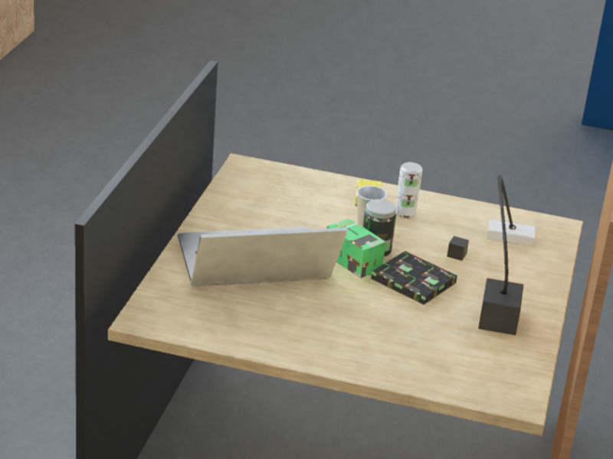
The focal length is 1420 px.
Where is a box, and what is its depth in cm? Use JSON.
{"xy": [359, 249], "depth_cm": 322.5}
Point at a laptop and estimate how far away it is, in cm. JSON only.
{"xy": [260, 255], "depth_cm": 310.3}
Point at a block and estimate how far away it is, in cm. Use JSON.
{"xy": [457, 248], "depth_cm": 334.6}
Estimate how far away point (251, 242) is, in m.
3.05
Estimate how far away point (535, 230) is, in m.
3.46
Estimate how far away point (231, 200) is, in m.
3.52
